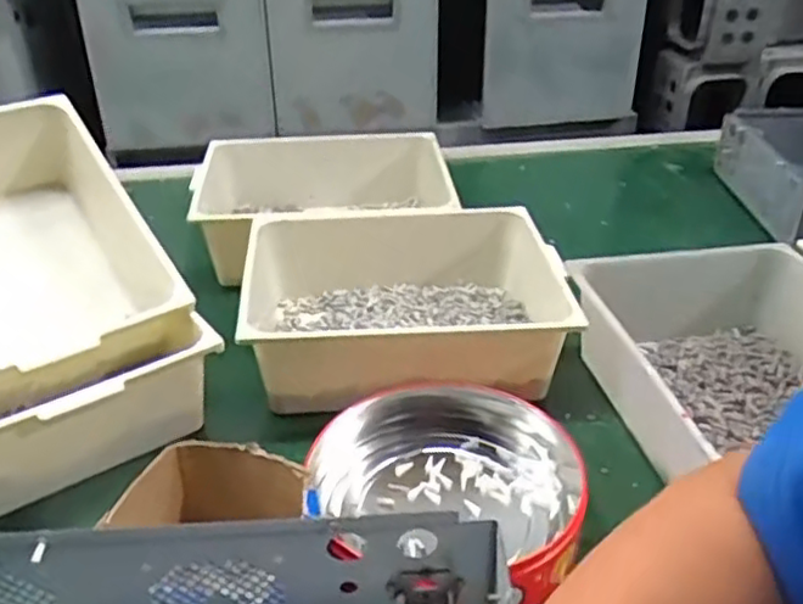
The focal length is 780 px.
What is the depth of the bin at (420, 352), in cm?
93.3
